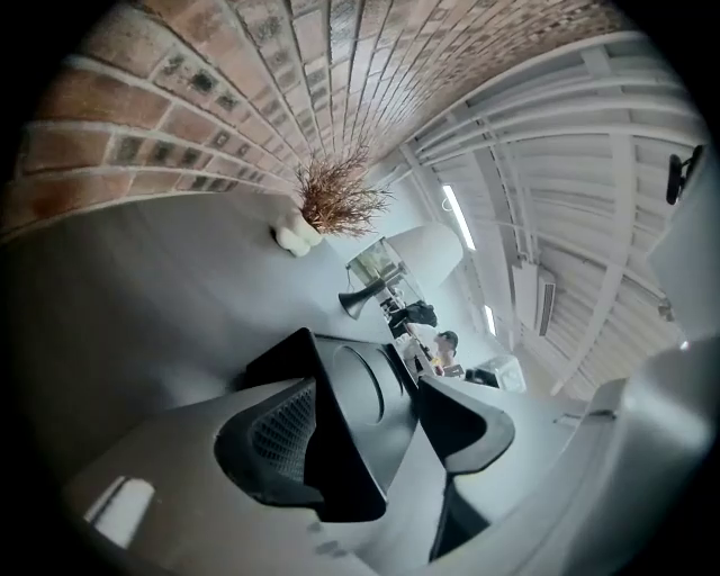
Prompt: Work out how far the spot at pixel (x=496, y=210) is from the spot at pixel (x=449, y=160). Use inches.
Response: 45.9 inches

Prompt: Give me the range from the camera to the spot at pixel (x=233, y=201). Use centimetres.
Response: 26.4 centimetres

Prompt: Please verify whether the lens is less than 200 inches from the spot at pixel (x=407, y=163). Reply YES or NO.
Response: YES

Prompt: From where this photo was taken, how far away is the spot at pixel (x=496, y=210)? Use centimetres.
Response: 181.4 centimetres

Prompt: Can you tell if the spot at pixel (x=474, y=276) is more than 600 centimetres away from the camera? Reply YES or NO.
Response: NO

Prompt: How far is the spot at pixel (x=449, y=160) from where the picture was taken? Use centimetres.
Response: 217.1 centimetres

